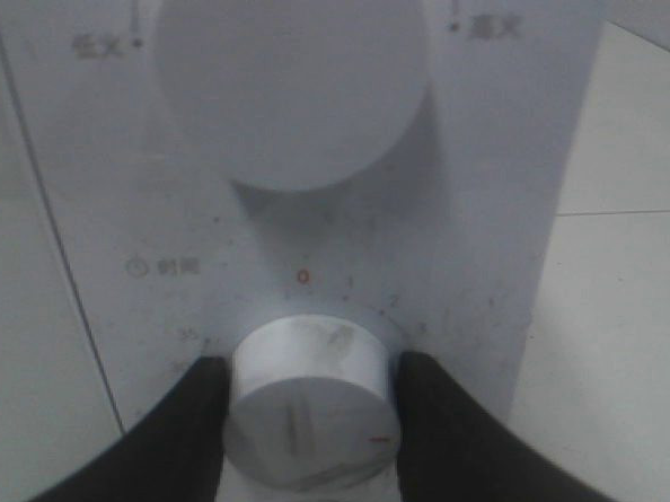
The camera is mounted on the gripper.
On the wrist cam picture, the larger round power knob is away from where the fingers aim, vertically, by 2.6 in up.
